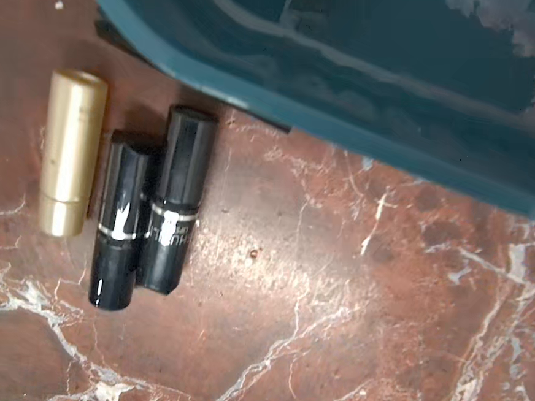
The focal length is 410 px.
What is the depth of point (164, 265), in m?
0.177
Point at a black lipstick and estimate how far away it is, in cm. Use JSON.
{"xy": [177, 192], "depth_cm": 16.5}
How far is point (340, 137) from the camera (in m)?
0.102
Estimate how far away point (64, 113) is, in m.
0.160
